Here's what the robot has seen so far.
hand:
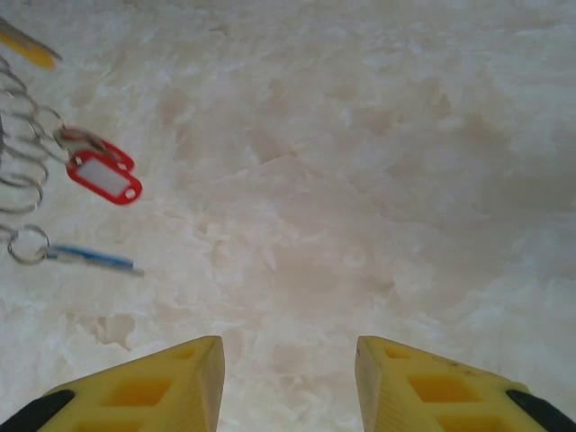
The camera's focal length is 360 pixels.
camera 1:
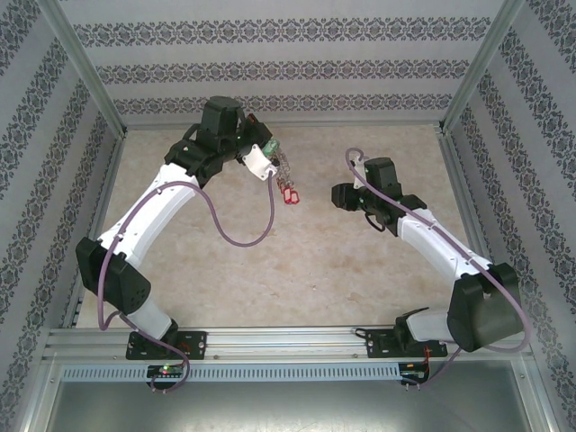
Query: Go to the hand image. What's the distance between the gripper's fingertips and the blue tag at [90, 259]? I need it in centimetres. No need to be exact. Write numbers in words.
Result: twenty-nine centimetres
